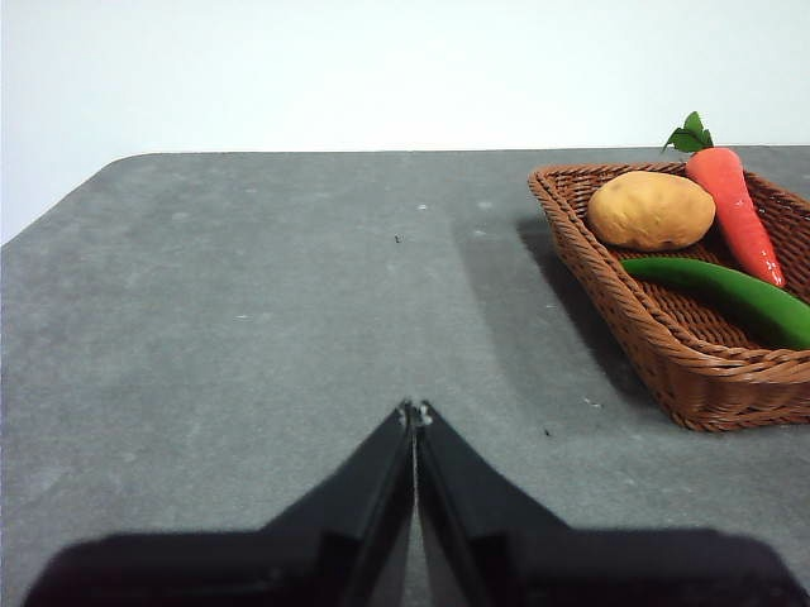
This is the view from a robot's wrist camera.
How far in front of the end effector tip, along its axis, is the brown wicker basket at (658, 343) in millimetres? Return JSON.

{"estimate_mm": 137}

Is the green pepper at (734, 295) inside 600 millimetres of the manipulator's finger tips? Return JSON.

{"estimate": true}

Distance the end effector must still advance to draw even with the yellow-orange fruit at (652, 210) in millimetres? Return JSON.

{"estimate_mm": 314}

